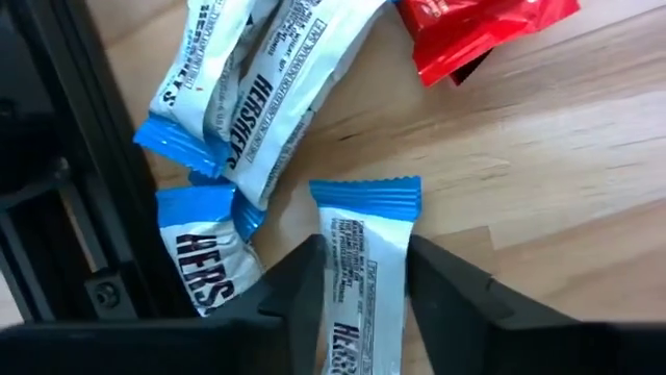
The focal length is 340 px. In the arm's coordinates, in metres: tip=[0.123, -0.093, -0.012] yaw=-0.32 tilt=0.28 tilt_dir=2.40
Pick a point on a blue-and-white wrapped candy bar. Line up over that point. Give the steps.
Blue-and-white wrapped candy bar: at (363, 259)
Spot straight below the gripper: (367, 249)
Gap right in the picture ≈ 0.001 m
Gap up in the picture ≈ 0.003 m
Picture right, in the arm's axes = (cos(yaw), sin(yaw)) = (cos(-0.32), sin(-0.32)) = (0.949, -0.315)
Picture up, in the arm's axes = (-sin(yaw), cos(yaw)) = (0.315, 0.949)
Move = gap right × picture right + gap up × picture up = 0.001 × (0.949, -0.315) + 0.003 × (0.315, 0.949) = (0.002, 0.003) m
Target = tip + move = (0.123, -0.093) + (0.002, 0.003) = (0.125, -0.090) m
Length of the move = √(0.002² + 0.003²) = 0.004 m
Already lined up (within 0.02 m)? 0.004 < 0.02, so yes
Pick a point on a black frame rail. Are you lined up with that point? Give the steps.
Black frame rail: at (62, 178)
Spot straight below the gripper: (367, 249)
Gap right in the picture ≈ -0.100 m
Gap up in the picture ≈ 0.022 m
Picture right, in the arm's axes = (cos(yaw), sin(yaw)) = (cos(-0.32), sin(-0.32)) = (0.949, -0.315)
Picture up, in the arm's axes = (-sin(yaw), cos(yaw)) = (0.315, 0.949)
Move = gap right × picture right + gap up × picture up = -0.100 × (0.949, -0.315) + 0.022 × (0.315, 0.949) = (-0.088, 0.052) m
Target = tip + move = (0.123, -0.093) + (-0.088, 0.052) = (0.035, -0.041) m
Length of the move = √((-0.088)² + 0.052²) = 0.102 m
Lined up (within 0.02 m)? 0.102 ≥ 0.02, so no
